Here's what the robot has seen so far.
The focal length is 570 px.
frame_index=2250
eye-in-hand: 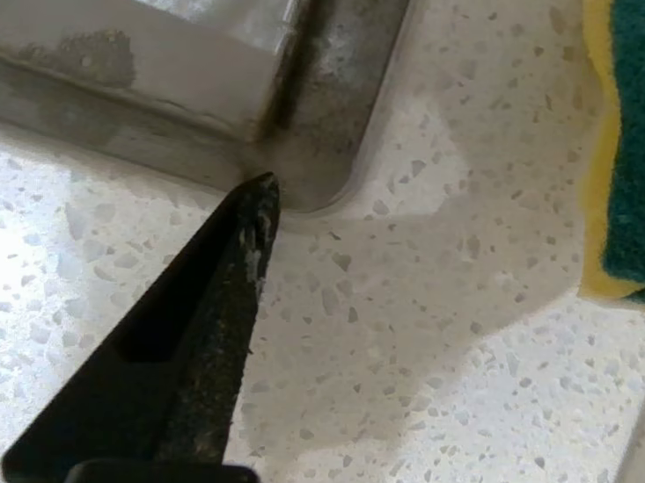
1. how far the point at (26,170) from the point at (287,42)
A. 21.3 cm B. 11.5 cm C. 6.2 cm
C
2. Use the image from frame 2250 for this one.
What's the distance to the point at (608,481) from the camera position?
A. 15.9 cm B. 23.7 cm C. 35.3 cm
A
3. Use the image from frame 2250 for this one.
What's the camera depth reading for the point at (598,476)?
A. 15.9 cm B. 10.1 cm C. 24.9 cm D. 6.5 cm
A
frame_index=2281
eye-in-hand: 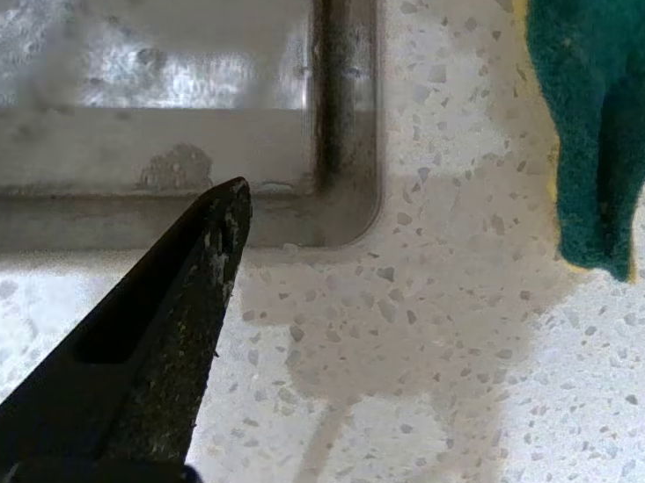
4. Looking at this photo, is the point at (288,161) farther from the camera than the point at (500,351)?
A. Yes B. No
A
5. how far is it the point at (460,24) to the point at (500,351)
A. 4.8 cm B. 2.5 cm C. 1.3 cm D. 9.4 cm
D
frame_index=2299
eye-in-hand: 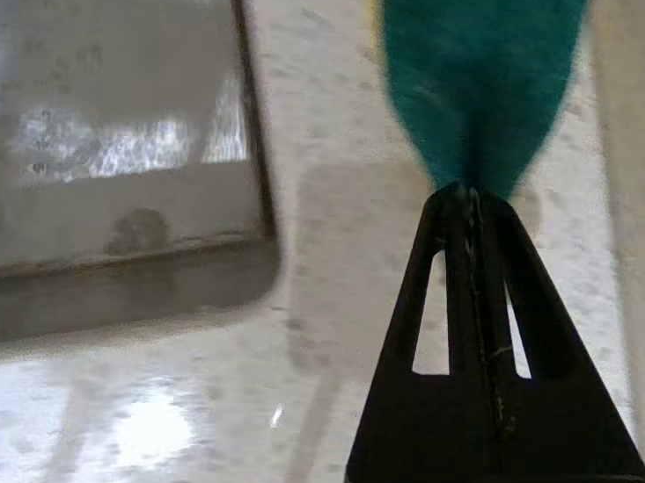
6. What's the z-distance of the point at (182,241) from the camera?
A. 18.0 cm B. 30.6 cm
A
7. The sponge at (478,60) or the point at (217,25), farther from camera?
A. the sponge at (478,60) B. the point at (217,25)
B
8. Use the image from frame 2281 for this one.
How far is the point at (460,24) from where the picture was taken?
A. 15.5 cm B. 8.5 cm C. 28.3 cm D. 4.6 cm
A
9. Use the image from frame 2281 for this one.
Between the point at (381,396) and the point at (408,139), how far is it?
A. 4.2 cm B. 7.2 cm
B
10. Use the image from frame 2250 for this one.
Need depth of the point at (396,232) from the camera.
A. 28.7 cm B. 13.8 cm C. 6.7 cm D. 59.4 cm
B
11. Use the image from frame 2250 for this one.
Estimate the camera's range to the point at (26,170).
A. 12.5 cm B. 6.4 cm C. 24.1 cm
A
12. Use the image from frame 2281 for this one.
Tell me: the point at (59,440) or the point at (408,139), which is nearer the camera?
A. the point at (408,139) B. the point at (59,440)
B
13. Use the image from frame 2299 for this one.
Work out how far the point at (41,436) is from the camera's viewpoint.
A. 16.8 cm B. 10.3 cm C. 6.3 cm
A
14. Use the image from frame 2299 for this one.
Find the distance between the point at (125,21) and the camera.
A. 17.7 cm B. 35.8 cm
A
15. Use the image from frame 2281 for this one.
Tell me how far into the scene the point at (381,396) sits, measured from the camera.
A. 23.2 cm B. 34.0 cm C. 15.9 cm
C
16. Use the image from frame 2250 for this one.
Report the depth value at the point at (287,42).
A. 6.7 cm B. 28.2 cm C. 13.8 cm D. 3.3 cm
C
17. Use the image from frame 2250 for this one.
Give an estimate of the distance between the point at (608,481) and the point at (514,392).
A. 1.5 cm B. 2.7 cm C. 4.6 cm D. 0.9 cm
C
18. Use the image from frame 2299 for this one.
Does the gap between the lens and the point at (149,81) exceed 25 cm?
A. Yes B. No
B
